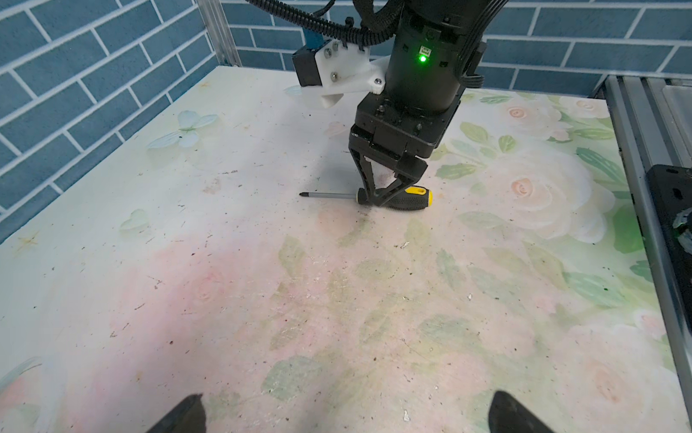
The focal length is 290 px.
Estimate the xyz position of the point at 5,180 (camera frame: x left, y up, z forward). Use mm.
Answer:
(450, 45, 383)

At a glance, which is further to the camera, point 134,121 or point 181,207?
point 134,121

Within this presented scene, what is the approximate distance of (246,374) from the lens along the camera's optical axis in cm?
24.0

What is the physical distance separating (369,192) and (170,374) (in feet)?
0.78

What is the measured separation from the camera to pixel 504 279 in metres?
0.27

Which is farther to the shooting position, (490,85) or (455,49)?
(490,85)

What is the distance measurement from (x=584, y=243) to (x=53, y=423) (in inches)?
19.82

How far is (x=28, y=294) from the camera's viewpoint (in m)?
0.31

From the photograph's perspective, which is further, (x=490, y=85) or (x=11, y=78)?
(x=490, y=85)

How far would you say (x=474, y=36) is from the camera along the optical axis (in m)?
0.18

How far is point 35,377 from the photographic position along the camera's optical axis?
25.6 cm

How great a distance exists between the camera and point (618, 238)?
11.25 inches

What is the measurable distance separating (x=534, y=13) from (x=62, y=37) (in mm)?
670

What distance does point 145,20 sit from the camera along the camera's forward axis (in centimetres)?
50.8

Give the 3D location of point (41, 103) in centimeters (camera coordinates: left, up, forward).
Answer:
(42.0, 14.5, 40.5)

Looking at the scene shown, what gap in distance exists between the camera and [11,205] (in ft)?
1.28

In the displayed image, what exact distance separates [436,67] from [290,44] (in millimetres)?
500

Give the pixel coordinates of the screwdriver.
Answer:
(407, 198)
